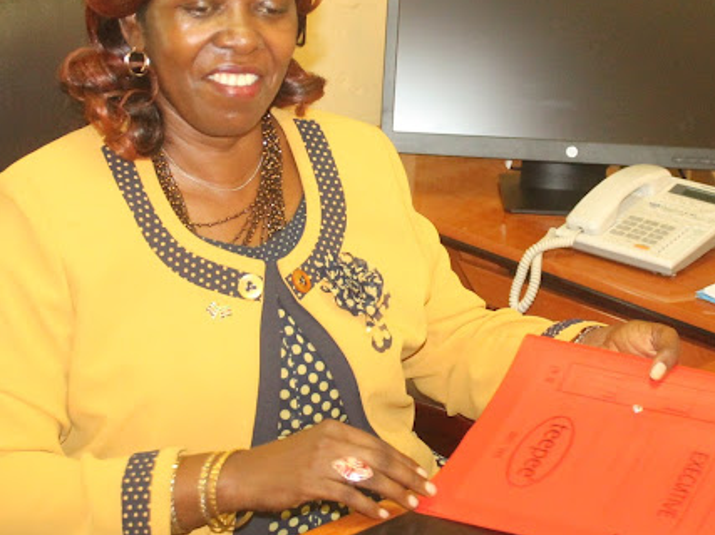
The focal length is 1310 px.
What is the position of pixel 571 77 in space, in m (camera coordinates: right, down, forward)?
(0.35, -0.31, 2.13)

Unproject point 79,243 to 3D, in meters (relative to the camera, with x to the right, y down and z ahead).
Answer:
(-0.28, -0.02, 1.31)

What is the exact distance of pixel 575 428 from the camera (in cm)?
123

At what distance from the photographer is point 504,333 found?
1.52m

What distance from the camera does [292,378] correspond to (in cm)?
139

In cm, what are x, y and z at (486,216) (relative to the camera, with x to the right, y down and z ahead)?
(21, -8, 214)

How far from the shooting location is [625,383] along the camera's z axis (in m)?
1.27

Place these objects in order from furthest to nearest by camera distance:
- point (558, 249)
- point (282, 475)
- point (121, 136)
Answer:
point (558, 249) > point (121, 136) > point (282, 475)

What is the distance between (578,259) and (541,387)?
2.37 feet

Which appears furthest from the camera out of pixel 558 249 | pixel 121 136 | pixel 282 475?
pixel 558 249

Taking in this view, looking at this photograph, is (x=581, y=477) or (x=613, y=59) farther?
(x=613, y=59)

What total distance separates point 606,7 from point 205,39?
971 mm

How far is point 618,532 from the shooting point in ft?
3.59

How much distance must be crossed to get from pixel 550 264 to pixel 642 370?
0.69m

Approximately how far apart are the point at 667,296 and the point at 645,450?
2.25ft

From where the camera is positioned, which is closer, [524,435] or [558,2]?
[524,435]

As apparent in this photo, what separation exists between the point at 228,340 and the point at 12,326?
22 centimetres

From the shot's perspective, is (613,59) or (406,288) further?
(613,59)

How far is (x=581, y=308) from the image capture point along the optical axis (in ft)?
6.35

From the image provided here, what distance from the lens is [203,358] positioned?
1341 millimetres

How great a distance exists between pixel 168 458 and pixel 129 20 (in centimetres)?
49

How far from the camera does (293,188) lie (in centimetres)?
150

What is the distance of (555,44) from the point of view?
2124mm
